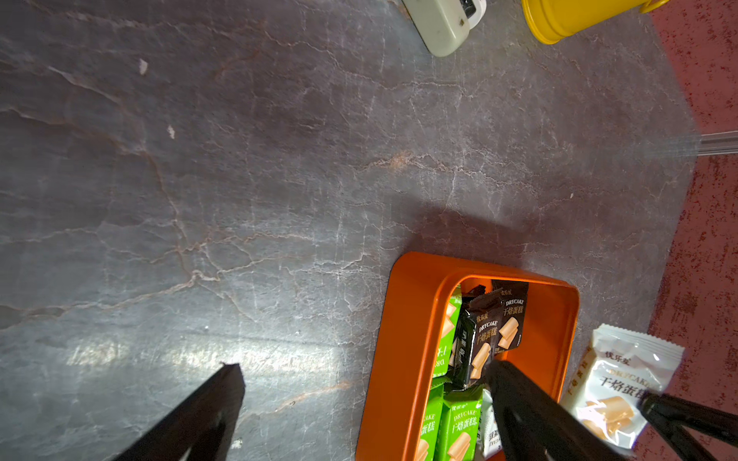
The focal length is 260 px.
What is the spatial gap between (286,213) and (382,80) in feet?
0.372

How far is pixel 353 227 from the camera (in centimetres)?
19.1

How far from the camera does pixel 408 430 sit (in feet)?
0.559

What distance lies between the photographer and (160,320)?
0.141m

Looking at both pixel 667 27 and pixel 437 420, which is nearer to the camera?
pixel 437 420

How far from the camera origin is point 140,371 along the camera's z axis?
140mm

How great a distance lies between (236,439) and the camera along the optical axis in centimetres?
16.9

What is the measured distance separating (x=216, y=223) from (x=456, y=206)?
192 millimetres

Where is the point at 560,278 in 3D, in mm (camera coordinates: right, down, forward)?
(263, 63, 349)

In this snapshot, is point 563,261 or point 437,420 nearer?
point 437,420

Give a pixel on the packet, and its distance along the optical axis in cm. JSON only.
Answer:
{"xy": [623, 383], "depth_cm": 18.0}

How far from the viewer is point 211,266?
150 mm

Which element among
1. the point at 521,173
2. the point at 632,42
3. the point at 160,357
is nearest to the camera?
the point at 160,357

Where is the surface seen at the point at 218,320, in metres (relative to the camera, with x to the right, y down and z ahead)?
(-0.088, 0.052, 0.155)

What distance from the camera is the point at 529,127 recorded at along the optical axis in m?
0.275

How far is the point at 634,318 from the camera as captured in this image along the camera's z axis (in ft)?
1.660

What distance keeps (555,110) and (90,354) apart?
0.431m

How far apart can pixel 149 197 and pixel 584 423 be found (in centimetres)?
31.3
